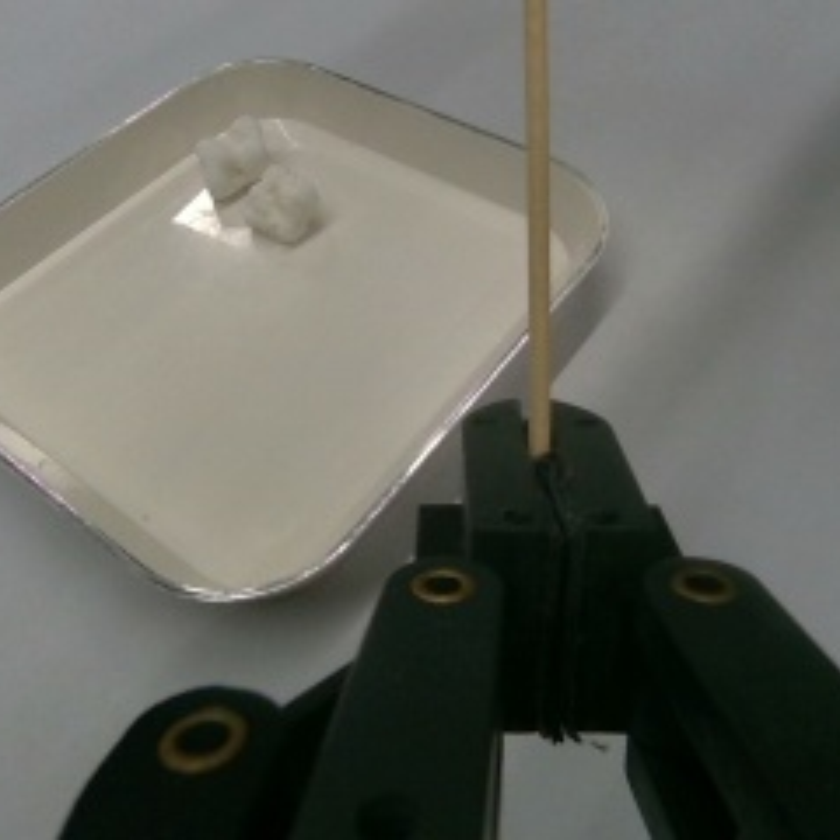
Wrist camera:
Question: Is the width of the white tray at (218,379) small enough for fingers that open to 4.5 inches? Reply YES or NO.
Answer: NO.

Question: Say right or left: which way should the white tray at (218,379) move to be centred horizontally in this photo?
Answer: right

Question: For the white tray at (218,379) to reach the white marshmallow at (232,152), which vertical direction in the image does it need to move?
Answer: up

